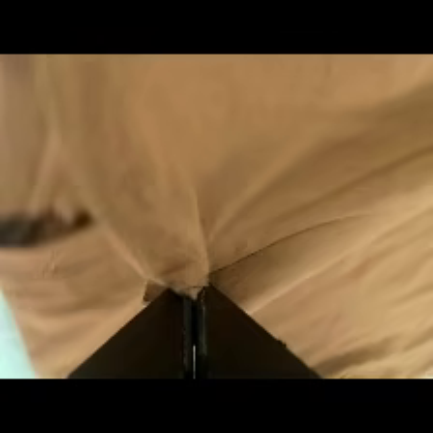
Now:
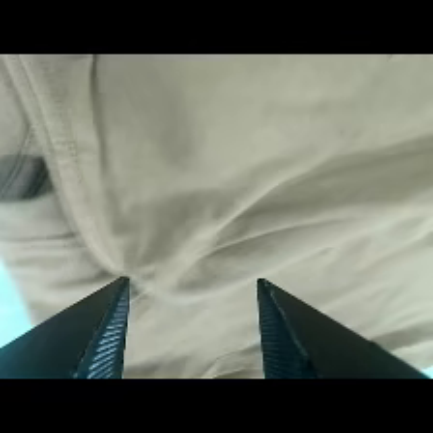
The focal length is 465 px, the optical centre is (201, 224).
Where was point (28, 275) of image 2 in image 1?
[27, 305]
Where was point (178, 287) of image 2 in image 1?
hidden
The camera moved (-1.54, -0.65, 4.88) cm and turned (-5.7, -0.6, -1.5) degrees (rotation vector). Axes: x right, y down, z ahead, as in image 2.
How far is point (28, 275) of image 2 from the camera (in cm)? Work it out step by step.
In image 1: (27, 305)
Lens distortion: small
Without the rotation = (27, 305) rotated by (5.7, 0.6, 1.5) degrees = (33, 253)
Disparity in y = 253 - 275 = -22 px
Pixels from centre = 253 - 224 = 29 px
Depth = (focal length × move down - pixels from centre × move ahead) / disparity = (465 × (-0.65) - 29 × 4.88) / (-22) = (-302.25 - 141.52) / (-22) = -443.77 / (-22) = 20.2 cm
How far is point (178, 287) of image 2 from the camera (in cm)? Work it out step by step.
In image 1: hidden, so can't triangulate
Depth ≈ 24.2 cm
